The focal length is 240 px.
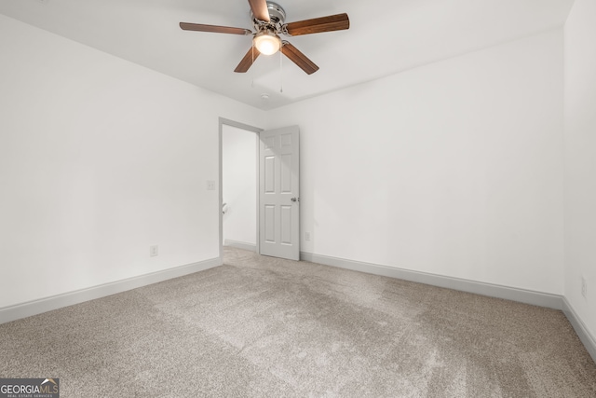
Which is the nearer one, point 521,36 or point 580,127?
point 580,127

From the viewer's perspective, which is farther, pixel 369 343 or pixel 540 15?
pixel 540 15

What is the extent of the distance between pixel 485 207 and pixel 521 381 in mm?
1685

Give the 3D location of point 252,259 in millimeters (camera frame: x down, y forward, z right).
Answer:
(1005, 4035, -750)

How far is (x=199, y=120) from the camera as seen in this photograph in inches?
137

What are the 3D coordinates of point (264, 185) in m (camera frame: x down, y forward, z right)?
(-0.23, 4.35, -0.61)

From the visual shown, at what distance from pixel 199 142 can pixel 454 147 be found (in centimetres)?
326

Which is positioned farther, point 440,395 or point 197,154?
point 197,154

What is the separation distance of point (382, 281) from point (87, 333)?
2912 mm

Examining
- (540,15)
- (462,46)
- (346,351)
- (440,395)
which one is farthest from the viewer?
(462,46)

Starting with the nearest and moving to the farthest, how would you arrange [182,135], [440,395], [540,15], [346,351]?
[440,395] < [346,351] < [540,15] < [182,135]

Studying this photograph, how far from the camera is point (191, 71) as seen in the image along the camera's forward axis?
3.03m

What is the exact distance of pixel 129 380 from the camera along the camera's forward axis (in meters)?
1.37

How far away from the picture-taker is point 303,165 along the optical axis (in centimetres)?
401

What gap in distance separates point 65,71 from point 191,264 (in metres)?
2.49

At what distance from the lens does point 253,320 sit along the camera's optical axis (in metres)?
2.06

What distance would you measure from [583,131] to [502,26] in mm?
1188

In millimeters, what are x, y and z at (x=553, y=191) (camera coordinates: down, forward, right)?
(-70, 2268, 2386)

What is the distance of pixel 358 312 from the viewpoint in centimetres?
220

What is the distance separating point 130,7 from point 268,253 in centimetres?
351

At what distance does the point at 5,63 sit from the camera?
206 centimetres

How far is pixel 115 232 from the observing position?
2.67 metres

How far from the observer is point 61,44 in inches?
92.2
